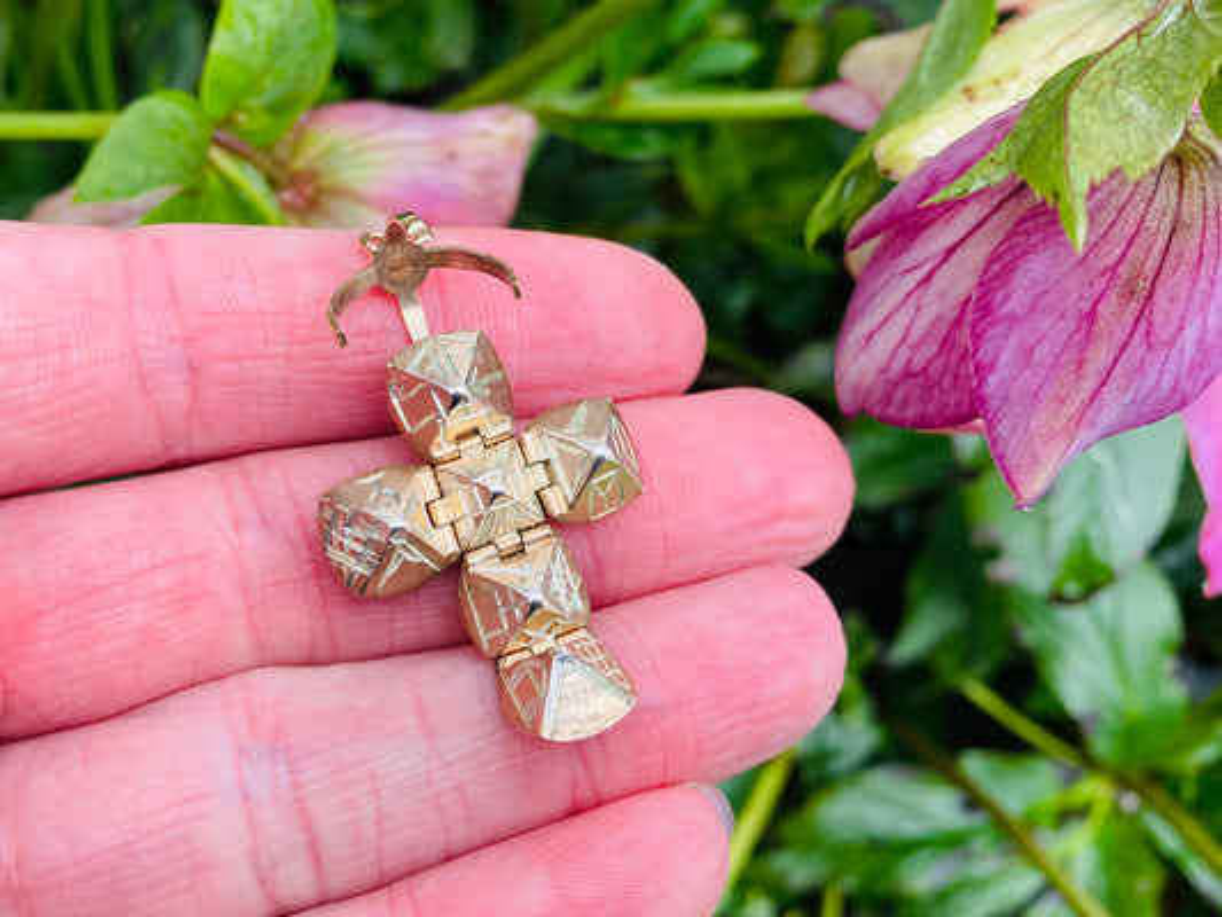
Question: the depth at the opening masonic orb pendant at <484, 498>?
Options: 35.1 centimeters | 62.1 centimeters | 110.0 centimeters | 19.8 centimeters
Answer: 19.8 centimeters

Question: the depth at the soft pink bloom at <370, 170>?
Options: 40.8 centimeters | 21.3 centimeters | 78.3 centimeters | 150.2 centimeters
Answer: 21.3 centimeters

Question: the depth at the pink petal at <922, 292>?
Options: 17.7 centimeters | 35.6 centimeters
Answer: 17.7 centimeters

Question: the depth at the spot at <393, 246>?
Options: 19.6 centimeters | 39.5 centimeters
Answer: 19.6 centimeters

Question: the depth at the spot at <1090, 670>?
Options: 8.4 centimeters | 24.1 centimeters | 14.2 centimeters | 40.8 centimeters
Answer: 24.1 centimeters

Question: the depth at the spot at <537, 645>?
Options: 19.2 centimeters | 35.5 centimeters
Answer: 19.2 centimeters

